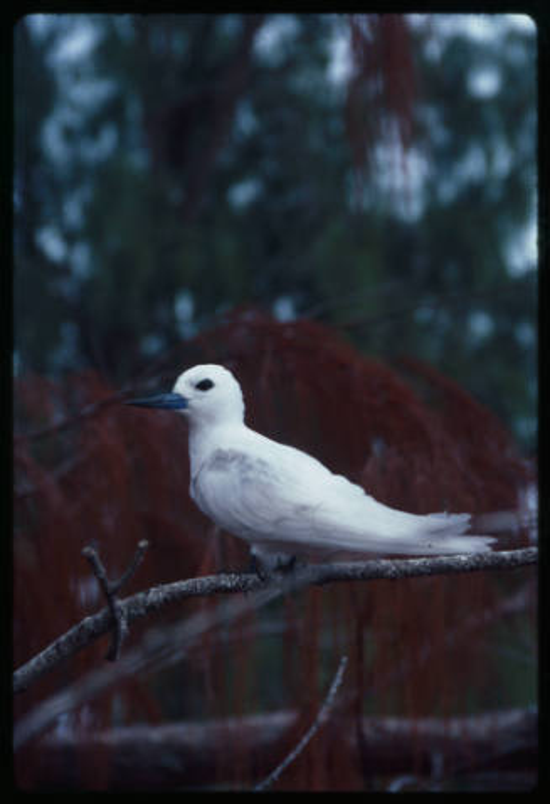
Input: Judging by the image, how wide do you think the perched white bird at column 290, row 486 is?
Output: 8.7 cm
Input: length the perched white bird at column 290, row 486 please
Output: 29.8 cm
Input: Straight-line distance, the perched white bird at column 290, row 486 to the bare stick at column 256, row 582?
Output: 8.0 cm
